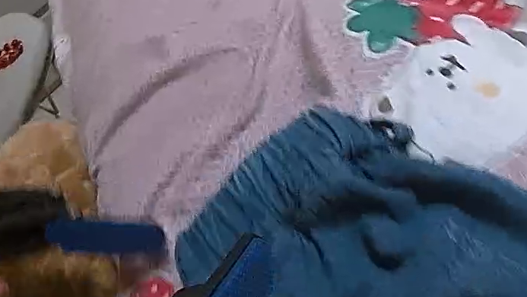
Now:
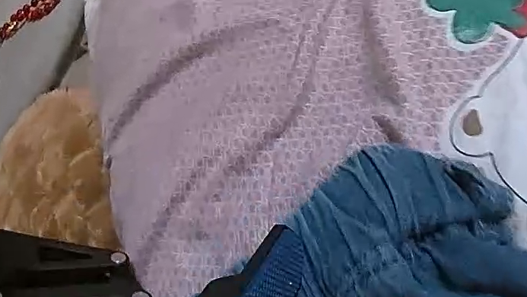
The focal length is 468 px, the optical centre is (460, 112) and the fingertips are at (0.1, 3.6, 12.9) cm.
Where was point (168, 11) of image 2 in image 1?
[139, 46]
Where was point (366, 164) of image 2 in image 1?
[313, 116]
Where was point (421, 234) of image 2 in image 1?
[355, 155]
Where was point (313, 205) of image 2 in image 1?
[276, 145]
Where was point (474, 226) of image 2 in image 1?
[390, 149]
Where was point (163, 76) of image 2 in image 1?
[141, 97]
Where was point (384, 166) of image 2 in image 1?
[326, 116]
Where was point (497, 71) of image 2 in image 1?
[401, 69]
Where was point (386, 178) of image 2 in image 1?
[329, 122]
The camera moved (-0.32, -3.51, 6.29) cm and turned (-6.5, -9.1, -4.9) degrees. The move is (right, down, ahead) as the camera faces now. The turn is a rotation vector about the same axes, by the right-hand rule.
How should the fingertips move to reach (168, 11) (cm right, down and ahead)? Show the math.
In image 1: (139, 46)
Lens distortion: too large to triangulate
Depth by eye ≈ 21.5 cm
Right of the camera ≈ -15.9 cm
Down from the camera ≈ -5.5 cm
Offset = (right, down, depth) - fingertips = (-15.9, -5.5, 21.5) - (0.1, 3.6, 12.9) = (-16.0, -9.1, 8.6) cm
Between the fingers? no
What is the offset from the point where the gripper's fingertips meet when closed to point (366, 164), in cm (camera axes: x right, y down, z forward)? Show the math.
In image 1: (313, 116)
Lens distortion: small
With the camera's turn undone = (313, 116) rotated by (6.5, 9.1, 4.9) degrees = (393, 54)
Parallax in y = 54 - 164 = -110 px
Pixels from centre = 54 - 112 = -58 px
Depth = (focal length · move down - pixels from centre · move ahead) / parallax = (468 · (-3.51) - (-58) · 6.29) / (-110) = (-1642.68 - (-364.82)) / (-110) = -1277.86 / (-110) = 11.6 cm
Right of the camera = (x - centre x) · depth / focal length = (366 - 460) · 11.6 / 468 = -2.3 cm
Down from the camera = (y - centre y) · depth / focal length = (164 - 112) · 11.6 / 468 = 1.3 cm
Offset = (right, down, depth) - fingertips = (-2.3, 1.3, 11.6) - (0.1, 3.6, 12.9) = (-2.4, -2.3, -1.3) cm
Between the fingers? no
